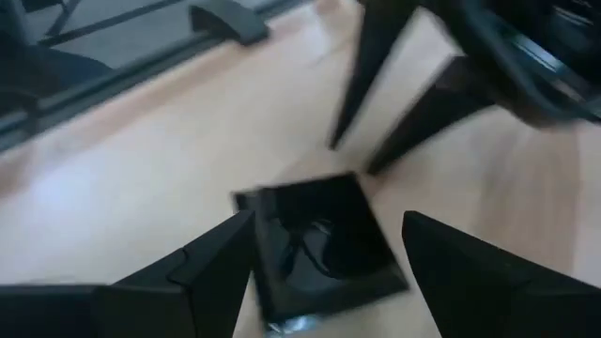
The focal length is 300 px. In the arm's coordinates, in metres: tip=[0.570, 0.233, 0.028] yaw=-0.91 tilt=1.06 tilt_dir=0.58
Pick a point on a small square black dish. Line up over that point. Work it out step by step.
Small square black dish: pixel (326, 268)
Where the gripper would land: (320, 248)
Offset right in the image ≈ 0.002 m
Offset up in the image ≈ -0.008 m
Image right, in the arm's axes = (cos(yaw), sin(yaw)) = (cos(-0.91), sin(-0.91)) = (0.614, -0.790)
Image up, in the arm's axes = (-sin(yaw), cos(yaw)) = (0.790, 0.614)
Move = offset right × image right + offset up × image up = 0.002 × (0.614, -0.790) + (-0.008) × (0.790, 0.614) = (-0.005, -0.006) m
Goal = tip + move = (0.570, 0.233) + (-0.005, -0.006) = (0.565, 0.227) m
Distance to move = √((-0.005)² + (-0.006)²) = 0.008 m
Already lined up (within 0.02 m)? 0.008 < 0.02, so yes
